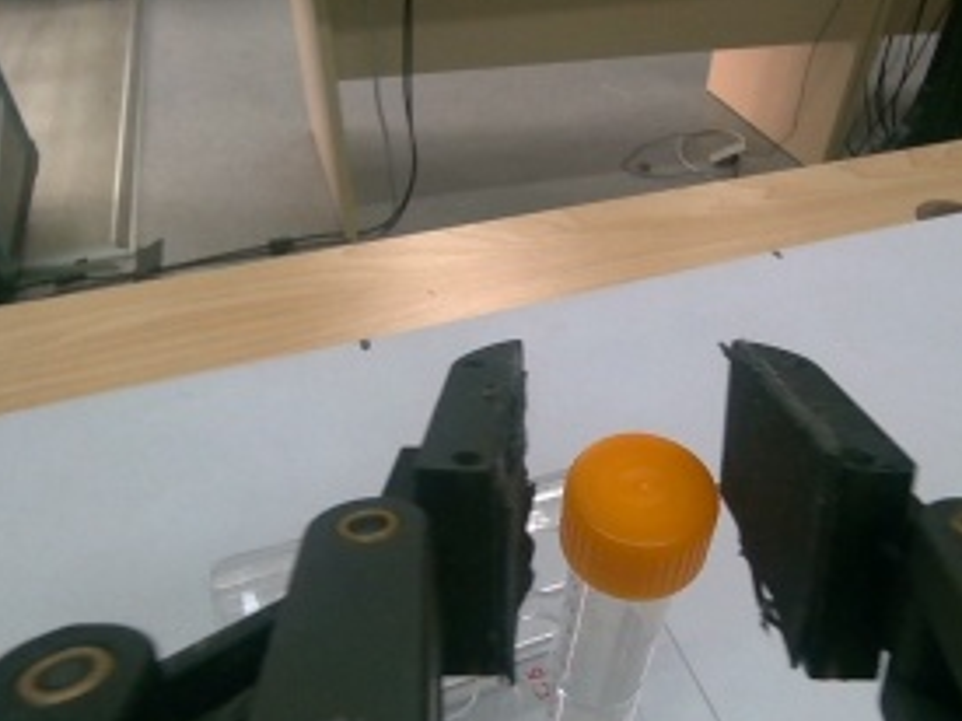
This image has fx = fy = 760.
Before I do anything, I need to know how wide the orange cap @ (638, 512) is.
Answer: 17mm
